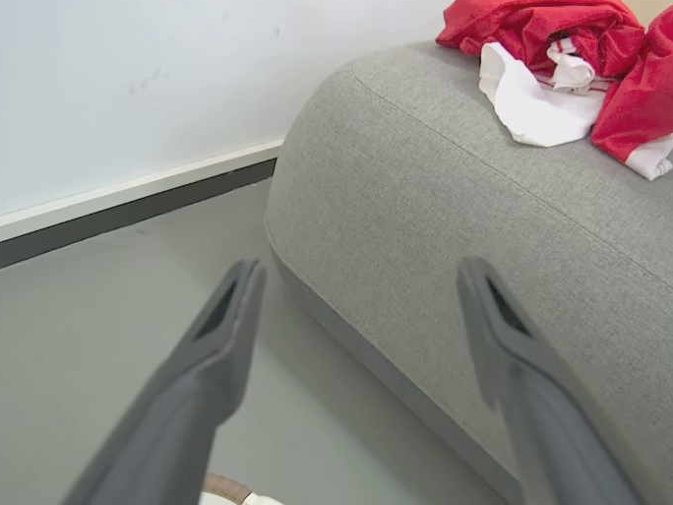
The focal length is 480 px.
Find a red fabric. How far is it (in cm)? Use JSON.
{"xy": [517, 20], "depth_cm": 42.7}
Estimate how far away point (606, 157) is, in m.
0.395
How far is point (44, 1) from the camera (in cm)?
43.0
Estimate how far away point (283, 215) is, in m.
0.522
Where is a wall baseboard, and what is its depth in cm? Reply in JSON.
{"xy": [92, 212], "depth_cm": 61.2}
